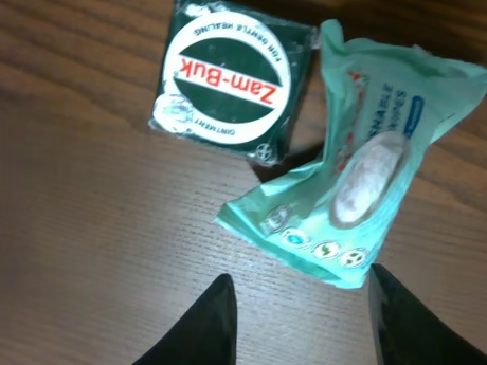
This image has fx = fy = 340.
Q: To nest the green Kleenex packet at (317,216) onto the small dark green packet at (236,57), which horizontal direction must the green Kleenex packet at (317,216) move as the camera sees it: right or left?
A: left
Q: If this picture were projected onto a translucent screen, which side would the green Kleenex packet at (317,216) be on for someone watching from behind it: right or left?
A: left
